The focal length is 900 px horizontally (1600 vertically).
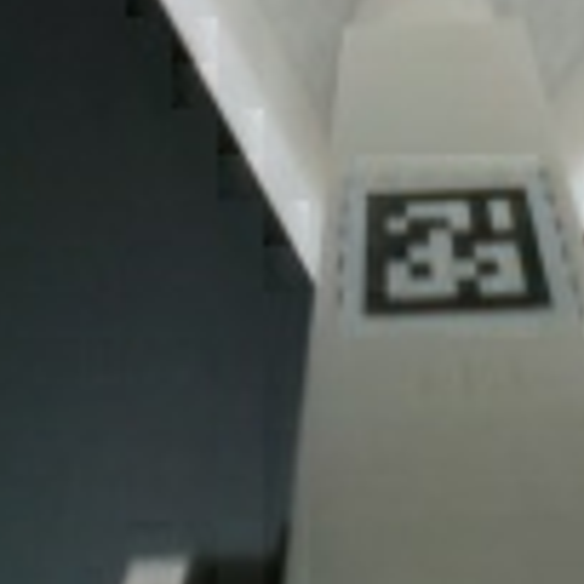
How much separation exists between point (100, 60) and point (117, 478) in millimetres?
55

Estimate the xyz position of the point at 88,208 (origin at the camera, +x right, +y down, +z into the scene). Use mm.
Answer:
(-42, -10, 197)

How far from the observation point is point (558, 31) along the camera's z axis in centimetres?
18.1

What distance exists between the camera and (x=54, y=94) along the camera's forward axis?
0.192 m

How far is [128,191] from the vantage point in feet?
0.643

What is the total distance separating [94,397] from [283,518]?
4.4cm

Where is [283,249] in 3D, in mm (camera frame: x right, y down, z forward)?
(-2, -5, 197)

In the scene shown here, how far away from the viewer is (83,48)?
0.189 m

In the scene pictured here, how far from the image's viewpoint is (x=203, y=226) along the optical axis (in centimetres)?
19.7

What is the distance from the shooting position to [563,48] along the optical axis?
0.594 ft

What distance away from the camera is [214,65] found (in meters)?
0.158

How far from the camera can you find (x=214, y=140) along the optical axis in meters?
0.192

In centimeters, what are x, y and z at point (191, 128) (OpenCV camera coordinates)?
(-2.1, -1.9, 19.2)

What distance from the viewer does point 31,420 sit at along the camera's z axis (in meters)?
0.210
